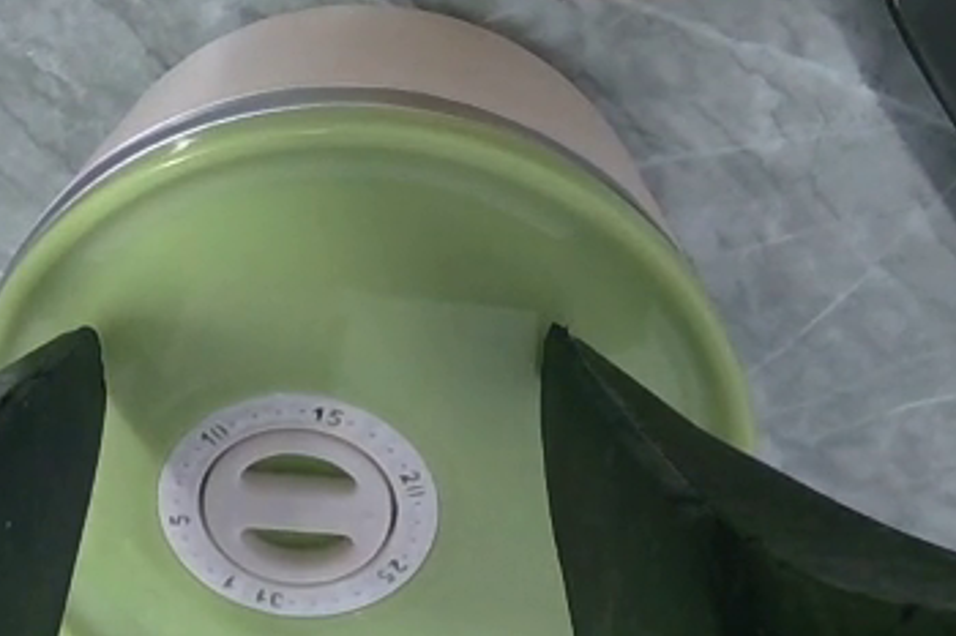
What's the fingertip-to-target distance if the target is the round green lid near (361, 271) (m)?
0.016 metres
